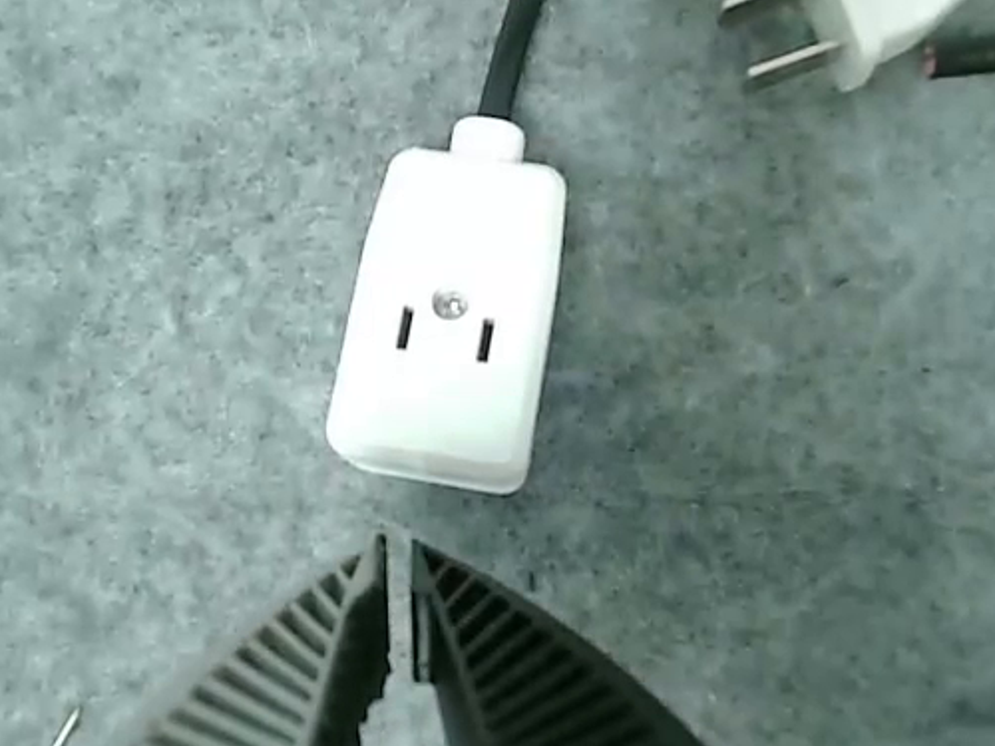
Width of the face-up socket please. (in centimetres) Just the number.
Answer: 3.0
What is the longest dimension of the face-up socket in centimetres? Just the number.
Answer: 5.8
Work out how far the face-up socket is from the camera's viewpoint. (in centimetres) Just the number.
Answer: 13.1
